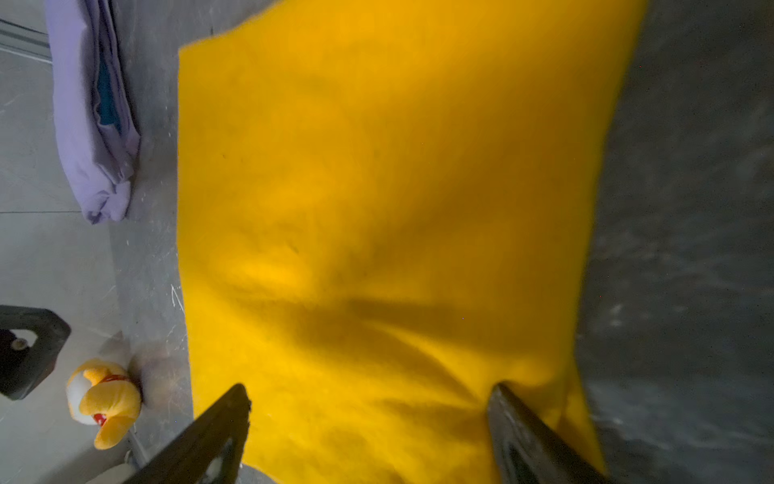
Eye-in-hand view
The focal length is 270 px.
Question: Is the blue t-shirt at pixel 108,96 found on the right side of the jaws from the camera's view?
Answer: no

Question: To point the jaws dead-on at the mustard-yellow t-shirt at pixel 377,189, how much should they move horizontally and vertically in the gripper's own frame?
Answer: Correction is 0.0 cm right and 5.9 cm up.

Question: Moving forward 20 cm along where it's aimed, does the hand stay short of the blue t-shirt at pixel 108,96?
Answer: yes

Question: Would the mustard-yellow t-shirt at pixel 377,189 remain out ahead of the end effector after it moves 8 cm forward?
Answer: no

